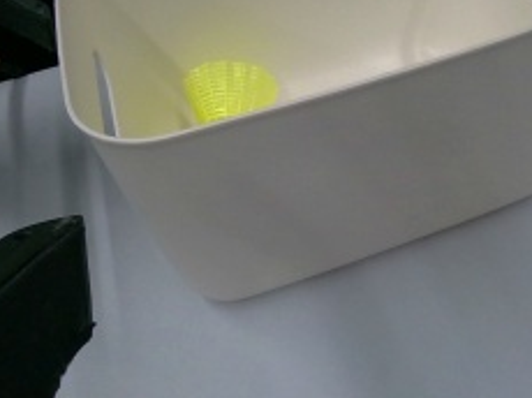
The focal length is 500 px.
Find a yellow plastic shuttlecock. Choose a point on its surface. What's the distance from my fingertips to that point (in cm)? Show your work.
Where the fingertips would meet: pixel (323, 232), depth ≈ 11.2 cm
Yellow plastic shuttlecock: pixel (232, 86), depth ≈ 36.0 cm
Ahead = object depth - fingertip depth = 36.0 - 11.2 = 24.8 cm
Right of the fingertips ≈ -4.5 cm
Down from the fingertips ≈ -8.6 cm
Distance = √(ahead² + right² + down²) = √(24.8² + (-4.5)² + (-8.6)²) = 26.6 cm
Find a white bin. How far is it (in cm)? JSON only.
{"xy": [442, 82], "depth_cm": 18.9}
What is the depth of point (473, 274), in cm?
28.4
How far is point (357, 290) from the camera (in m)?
0.29
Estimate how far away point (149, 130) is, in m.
0.33
